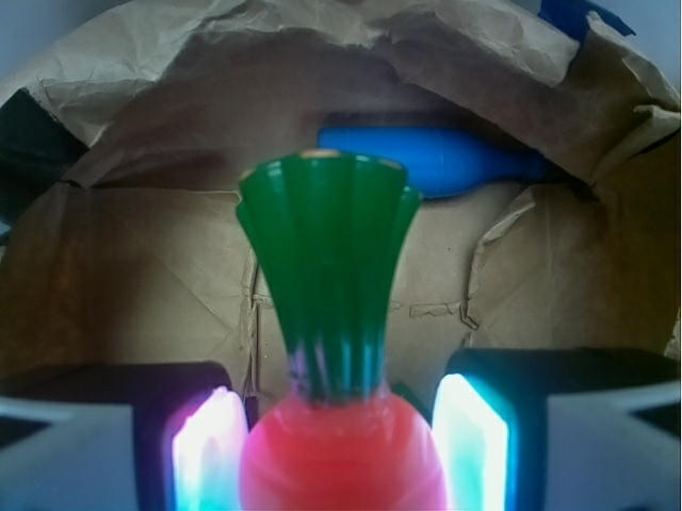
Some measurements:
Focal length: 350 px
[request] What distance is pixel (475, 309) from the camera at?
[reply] 6.9 inches
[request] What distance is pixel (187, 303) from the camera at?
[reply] 6.9 inches
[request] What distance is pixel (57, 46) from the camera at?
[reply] 3.2 inches
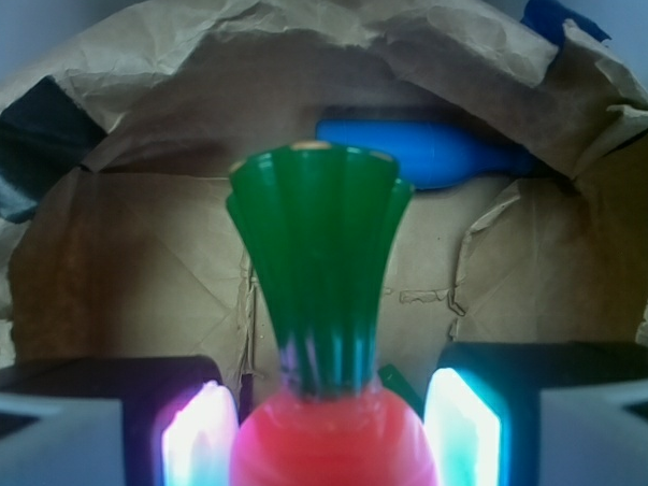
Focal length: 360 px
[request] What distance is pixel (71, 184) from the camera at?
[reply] 6.2 inches
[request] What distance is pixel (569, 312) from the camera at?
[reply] 7.2 inches
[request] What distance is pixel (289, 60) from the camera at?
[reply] 6.0 inches
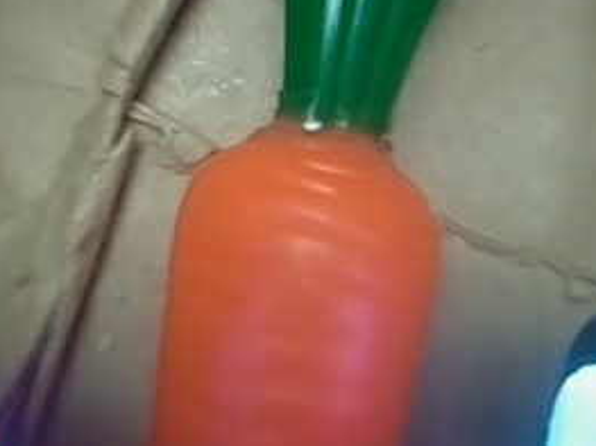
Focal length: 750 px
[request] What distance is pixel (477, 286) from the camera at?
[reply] 3.9 inches
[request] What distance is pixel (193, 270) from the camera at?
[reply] 3.0 inches
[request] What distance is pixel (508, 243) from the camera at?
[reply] 3.9 inches
